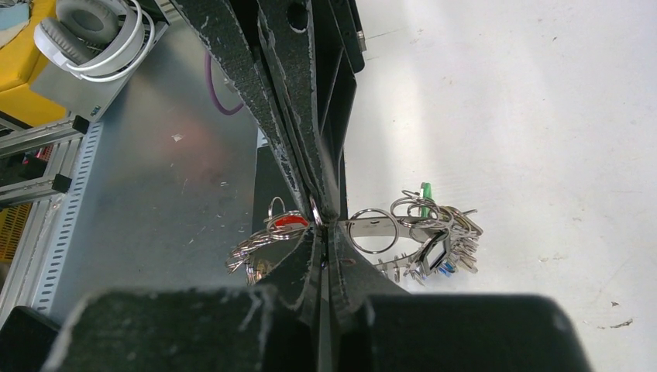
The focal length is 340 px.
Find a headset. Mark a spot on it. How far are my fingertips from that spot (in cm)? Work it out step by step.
Where the fingertips would meet: pixel (326, 228), depth ≈ 14.9 cm
Headset: pixel (110, 49), depth ≈ 58.6 cm
Ahead = object depth - fingertip depth = 58.6 - 14.9 = 43.7 cm
Right of the fingertips ≈ -38.6 cm
Down from the fingertips ≈ -26.4 cm
Straight-line distance = √(ahead² + right² + down²) = √(43.7² + (-38.6)² + (-26.4)²) = 64.0 cm
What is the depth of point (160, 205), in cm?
49.6
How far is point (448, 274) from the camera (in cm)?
33.1
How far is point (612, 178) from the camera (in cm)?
32.2
